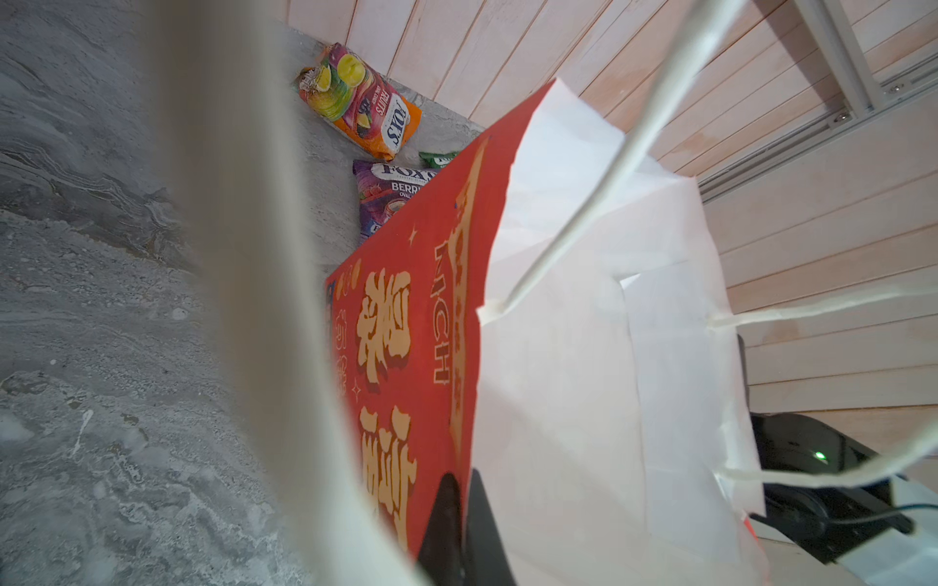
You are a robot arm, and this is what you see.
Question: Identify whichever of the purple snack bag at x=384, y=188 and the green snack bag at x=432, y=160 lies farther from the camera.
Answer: green snack bag

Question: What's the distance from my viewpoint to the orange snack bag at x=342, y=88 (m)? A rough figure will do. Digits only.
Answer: 0.38

